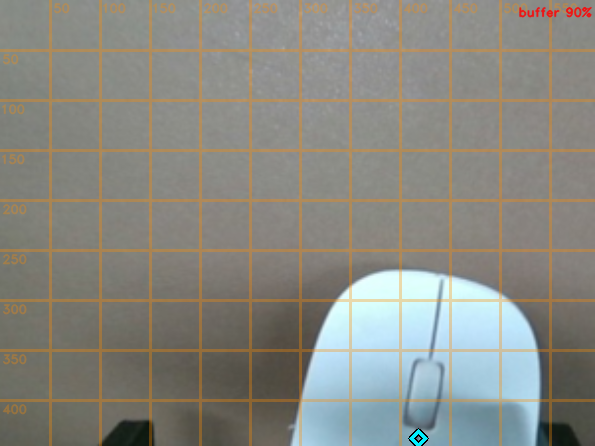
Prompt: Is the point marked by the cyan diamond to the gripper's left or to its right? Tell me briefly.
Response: Confirmed: right.

